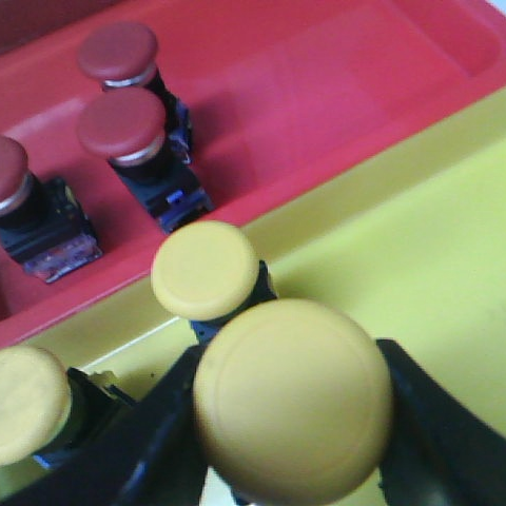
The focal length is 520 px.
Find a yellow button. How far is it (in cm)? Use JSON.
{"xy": [294, 385], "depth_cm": 9.3}
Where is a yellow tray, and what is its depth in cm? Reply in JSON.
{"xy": [472, 245], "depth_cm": 25.8}
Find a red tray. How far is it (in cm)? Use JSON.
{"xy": [296, 89], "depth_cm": 32.1}
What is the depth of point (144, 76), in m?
0.24
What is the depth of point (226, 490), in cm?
21.8
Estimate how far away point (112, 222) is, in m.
0.29
